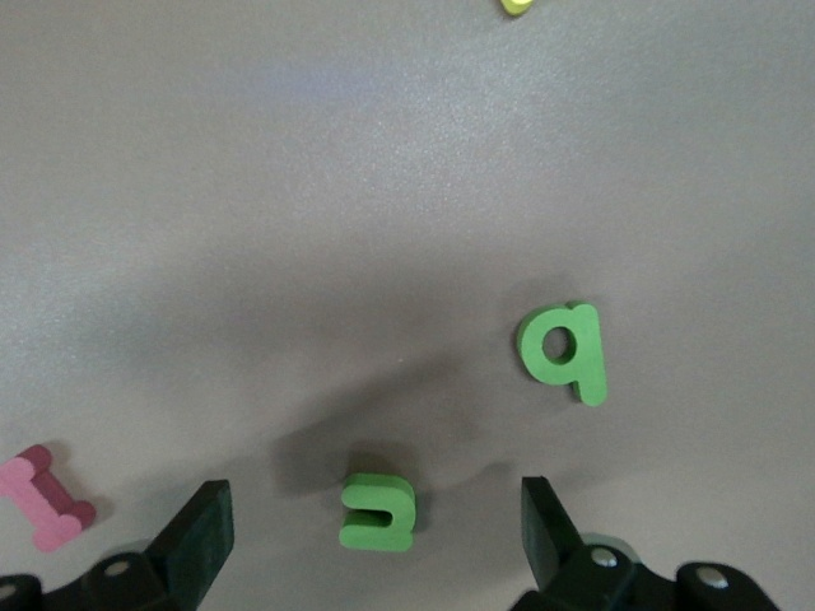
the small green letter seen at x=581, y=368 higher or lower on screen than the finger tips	Higher.
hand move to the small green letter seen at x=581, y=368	Right 6.2 cm / up 4.3 cm / back 1.1 cm.
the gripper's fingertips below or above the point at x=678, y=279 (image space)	Below.
